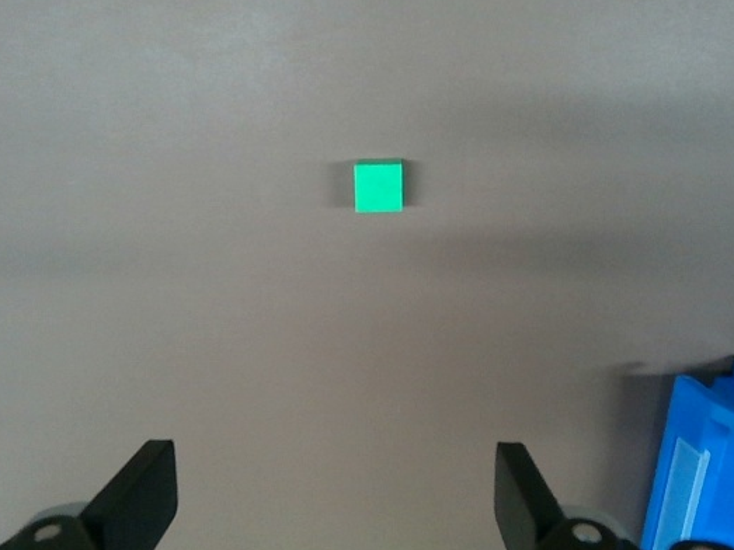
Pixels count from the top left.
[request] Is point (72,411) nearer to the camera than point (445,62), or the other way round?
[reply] point (445,62)
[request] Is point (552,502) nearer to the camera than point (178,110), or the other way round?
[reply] point (552,502)
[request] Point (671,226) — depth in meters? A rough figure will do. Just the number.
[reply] 0.43
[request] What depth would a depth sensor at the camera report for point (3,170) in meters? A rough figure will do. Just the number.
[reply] 0.44
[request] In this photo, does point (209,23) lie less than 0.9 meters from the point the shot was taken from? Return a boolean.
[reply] True
